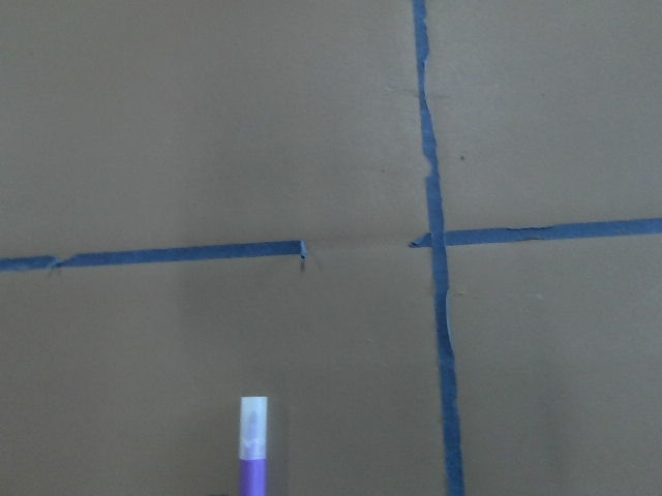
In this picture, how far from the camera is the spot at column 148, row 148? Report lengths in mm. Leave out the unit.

365

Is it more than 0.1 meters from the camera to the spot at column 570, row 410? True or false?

True

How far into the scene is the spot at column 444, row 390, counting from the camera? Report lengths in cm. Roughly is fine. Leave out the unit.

29

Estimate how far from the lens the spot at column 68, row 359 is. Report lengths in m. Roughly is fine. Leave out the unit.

0.33

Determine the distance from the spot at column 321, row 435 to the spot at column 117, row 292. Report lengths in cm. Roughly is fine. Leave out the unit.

17

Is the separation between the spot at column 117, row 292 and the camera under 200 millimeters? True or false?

False

